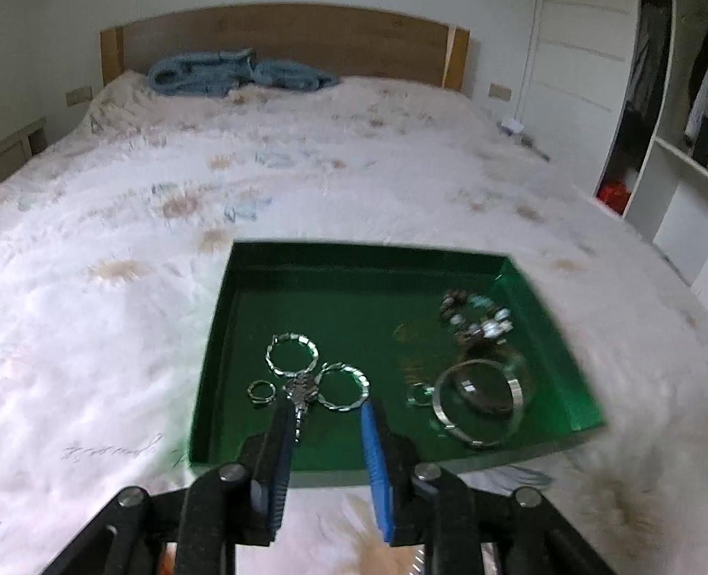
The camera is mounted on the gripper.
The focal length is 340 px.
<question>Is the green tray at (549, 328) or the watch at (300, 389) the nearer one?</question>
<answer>watch</answer>
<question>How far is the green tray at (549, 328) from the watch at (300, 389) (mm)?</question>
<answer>239</answer>
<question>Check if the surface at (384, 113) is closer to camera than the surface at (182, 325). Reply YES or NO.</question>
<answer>NO.</answer>
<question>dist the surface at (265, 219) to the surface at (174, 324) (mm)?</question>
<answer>195</answer>
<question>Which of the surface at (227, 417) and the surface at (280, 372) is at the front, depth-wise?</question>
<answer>surface at (227, 417)</answer>
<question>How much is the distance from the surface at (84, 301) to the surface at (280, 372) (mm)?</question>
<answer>224</answer>
